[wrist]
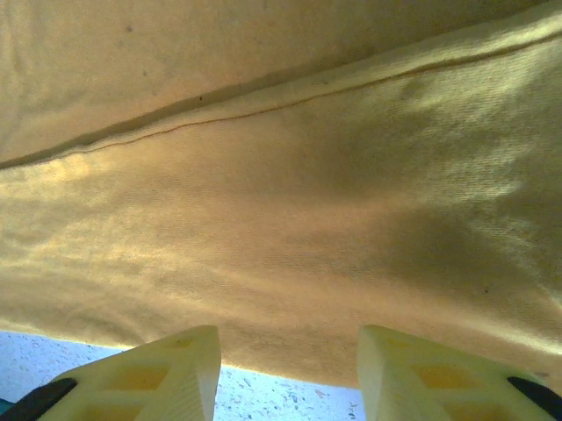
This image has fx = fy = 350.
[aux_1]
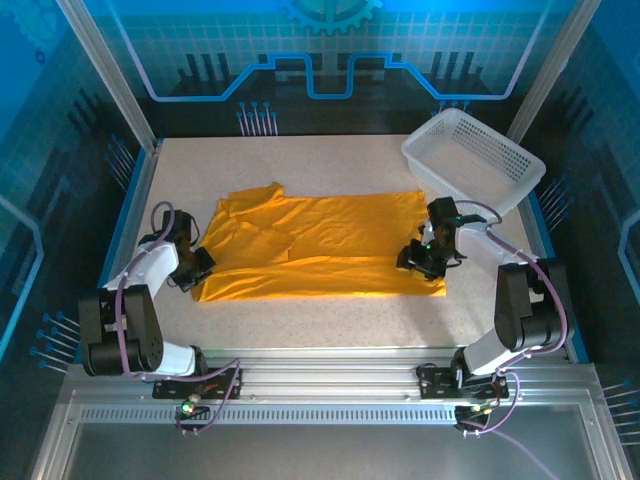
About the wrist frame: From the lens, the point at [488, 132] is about 85 millimeters away.
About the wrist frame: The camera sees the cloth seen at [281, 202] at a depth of 120 millimeters.
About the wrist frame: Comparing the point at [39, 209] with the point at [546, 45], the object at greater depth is the point at [39, 209].
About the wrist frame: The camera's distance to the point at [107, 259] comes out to 179 millimeters.
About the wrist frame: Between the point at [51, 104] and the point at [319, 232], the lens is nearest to the point at [319, 232].
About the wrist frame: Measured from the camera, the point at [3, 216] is 205 millimeters away.
